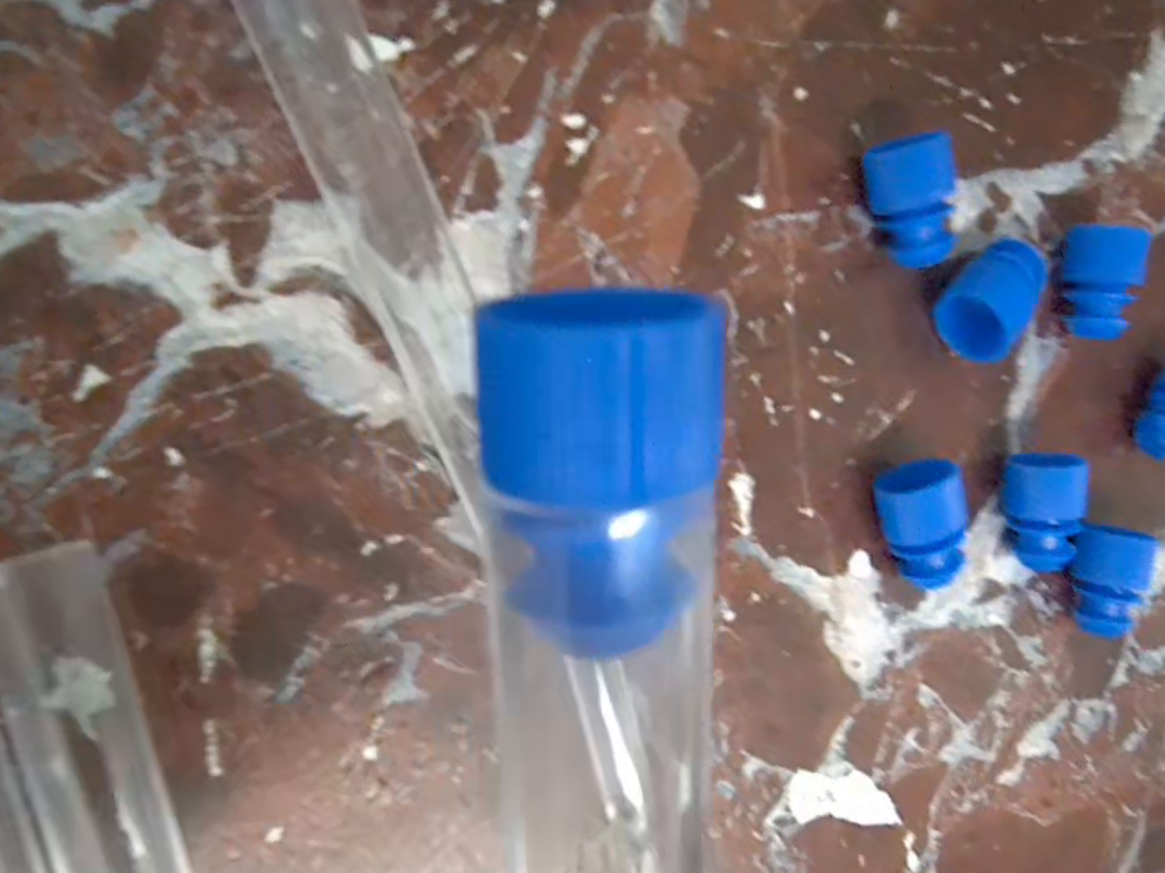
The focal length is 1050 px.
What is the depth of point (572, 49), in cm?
16.9
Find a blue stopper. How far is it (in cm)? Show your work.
Position in the image: (923, 505)
Edges: (911, 463), (940, 586)
Size in pixels = √((940 − 911)² + (586 − 463)²) = 126 px
True size ≈ 2.2 cm
Depth = focal length × true size ÷ size in pixels = 1050 × 2.2 ÷ 126 = 18.3 cm
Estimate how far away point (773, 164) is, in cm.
18.7
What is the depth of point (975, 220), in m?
0.209
